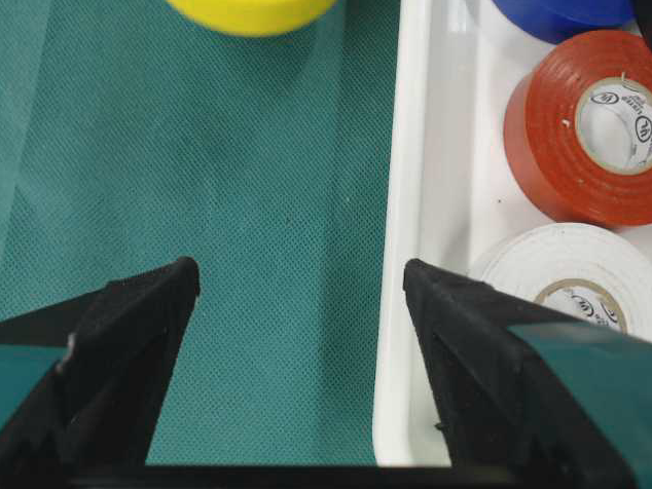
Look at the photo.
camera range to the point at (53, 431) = 3.5 inches.
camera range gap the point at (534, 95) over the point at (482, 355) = 5.1 inches.
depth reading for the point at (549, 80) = 9.4 inches.
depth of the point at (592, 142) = 10.2 inches.
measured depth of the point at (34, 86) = 9.3 inches.
